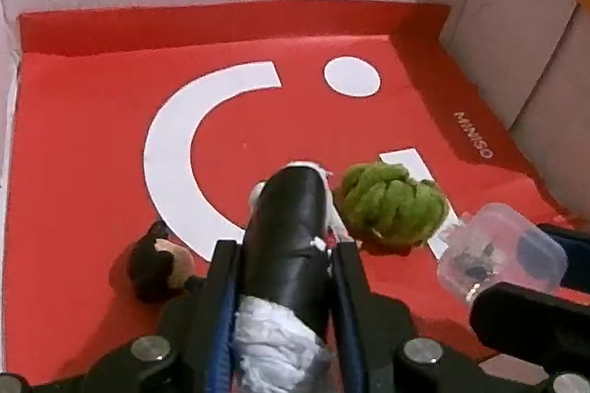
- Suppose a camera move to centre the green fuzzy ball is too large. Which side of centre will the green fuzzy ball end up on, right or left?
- Left.
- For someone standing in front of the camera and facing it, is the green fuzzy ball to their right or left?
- Left.
